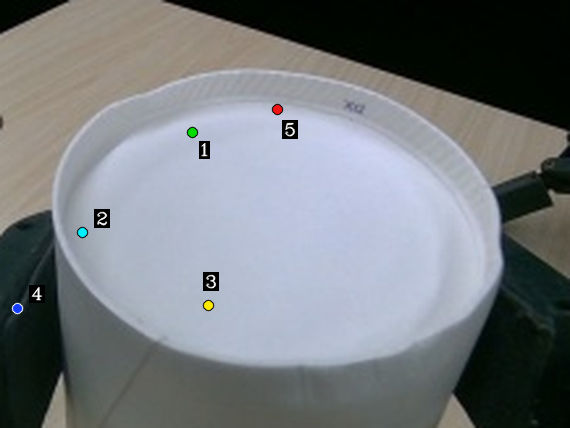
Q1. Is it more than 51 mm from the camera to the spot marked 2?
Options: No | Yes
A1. Yes

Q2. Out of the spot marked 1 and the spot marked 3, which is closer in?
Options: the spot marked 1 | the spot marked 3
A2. the spot marked 3

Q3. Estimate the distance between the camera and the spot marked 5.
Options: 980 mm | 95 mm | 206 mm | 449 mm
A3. 95 mm

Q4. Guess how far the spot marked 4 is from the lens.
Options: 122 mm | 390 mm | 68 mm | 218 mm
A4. 68 mm

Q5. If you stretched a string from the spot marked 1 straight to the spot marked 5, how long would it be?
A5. 15 mm

